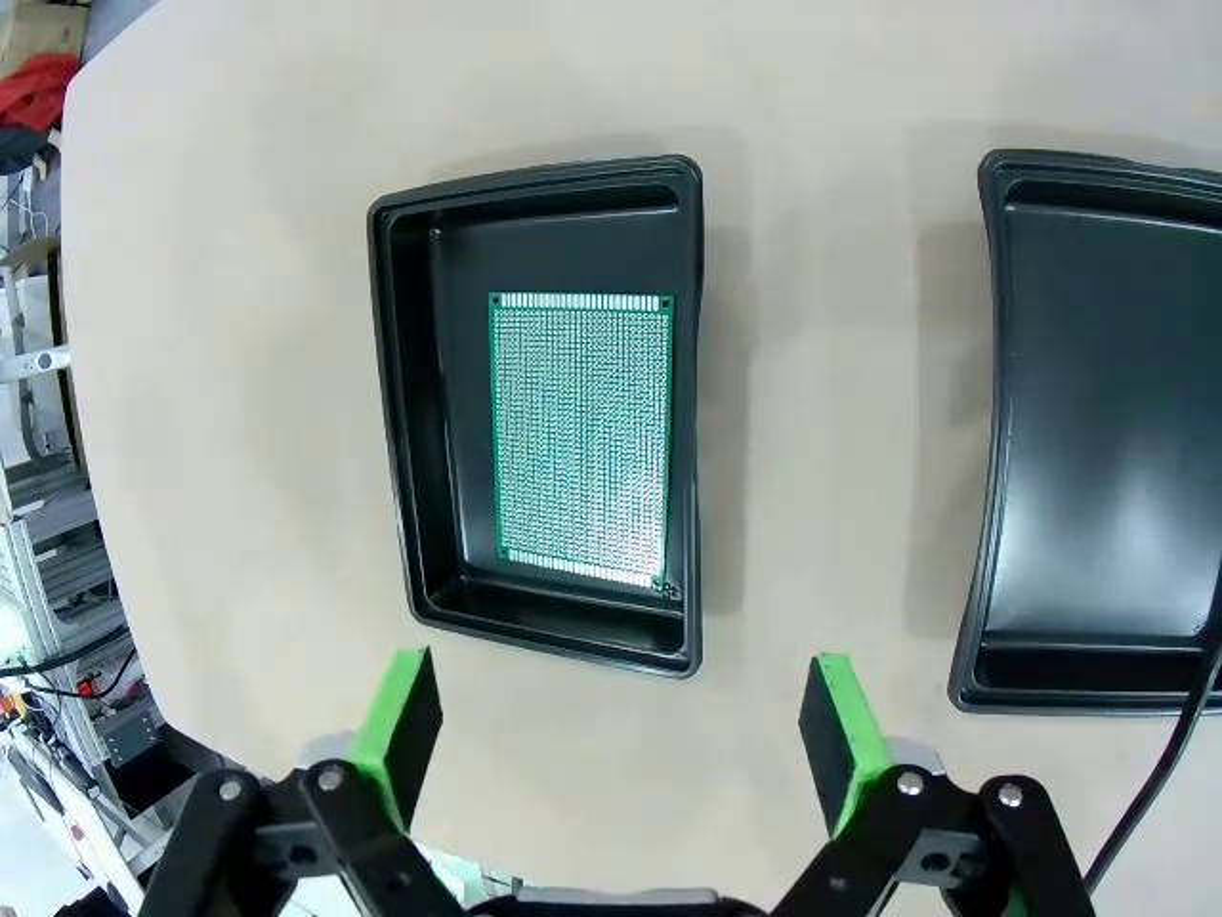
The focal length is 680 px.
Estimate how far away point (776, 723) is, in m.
0.281
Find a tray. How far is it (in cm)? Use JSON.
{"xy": [1100, 535], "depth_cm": 20.7}
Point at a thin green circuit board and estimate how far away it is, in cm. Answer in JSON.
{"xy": [579, 358], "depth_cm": 26.9}
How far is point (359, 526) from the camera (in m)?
0.343
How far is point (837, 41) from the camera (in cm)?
20.0
